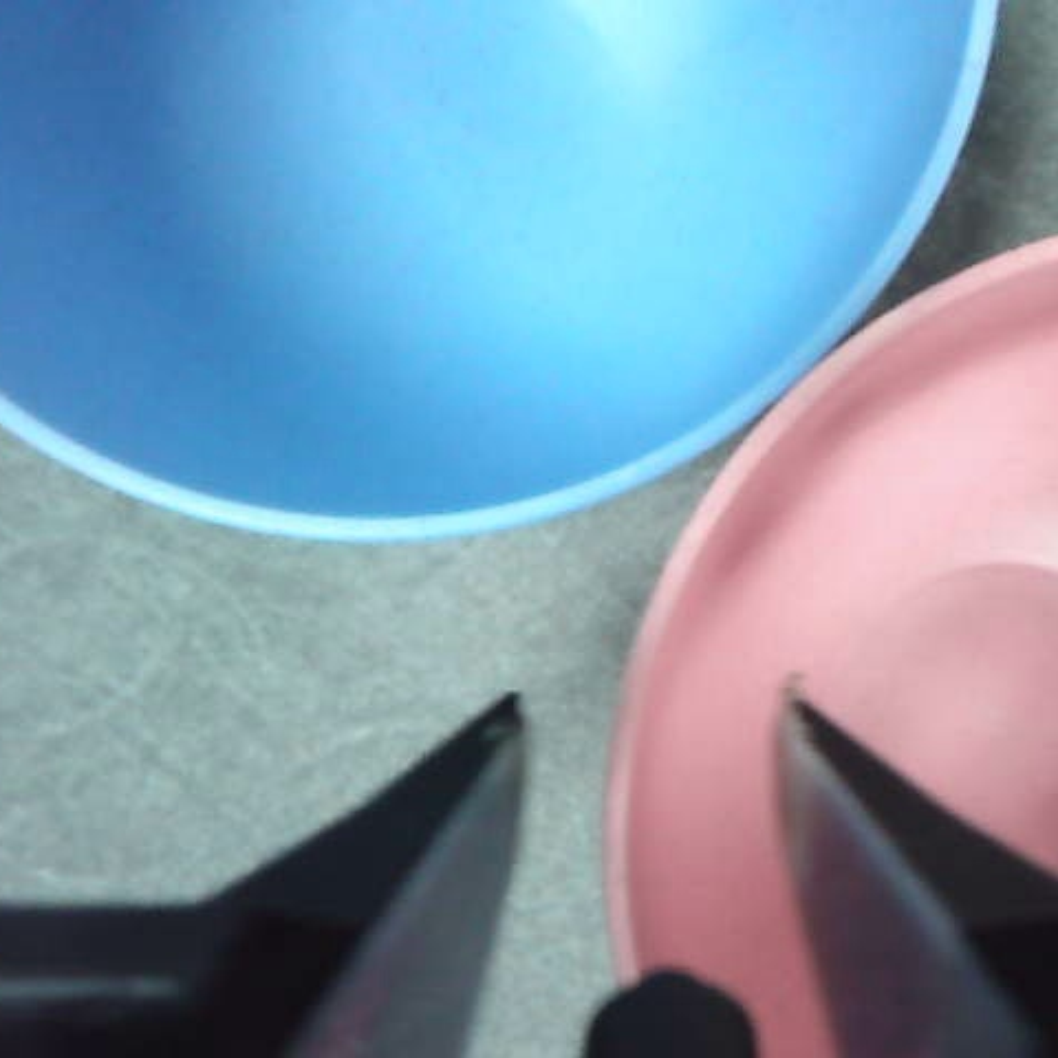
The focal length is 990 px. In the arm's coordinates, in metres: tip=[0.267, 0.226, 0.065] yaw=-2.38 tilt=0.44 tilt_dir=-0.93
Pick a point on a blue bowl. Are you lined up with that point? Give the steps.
Blue bowl: pixel (344, 270)
Going straight down, the gripper lands at: (653, 717)
Error right in the picture ≈ -0.051 m
Error up in the picture ≈ 0.071 m
Picture right, in the arm's axes = (cos(yaw), sin(yaw)) = (cos(-2.38), sin(-2.38)) = (-0.724, -0.690)
Picture up, in the arm's axes = (-sin(yaw), cos(yaw)) = (0.690, -0.724)
Move = error right × picture right + error up × picture up = -0.051 × (-0.724, -0.690) + 0.071 × (0.690, -0.724) = (0.086, -0.016) m
New position = tip + move = (0.267, 0.226) + (0.086, -0.016) = (0.353, 0.210) m
Distance to move = √(0.086² + (-0.016)²) = 0.087 m
Lined up (within 0.02 m)? 0.087 ≥ 0.02, so no
